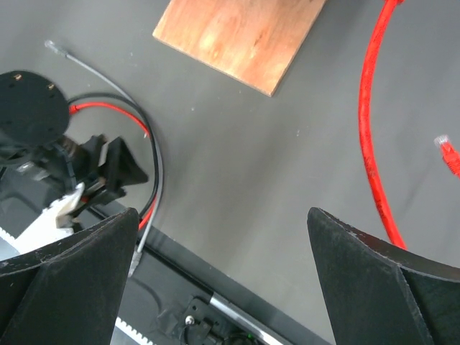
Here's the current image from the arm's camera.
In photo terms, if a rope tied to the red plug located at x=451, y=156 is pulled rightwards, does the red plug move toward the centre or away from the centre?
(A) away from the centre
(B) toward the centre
(A) away from the centre
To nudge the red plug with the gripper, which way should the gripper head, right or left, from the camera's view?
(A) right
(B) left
(A) right
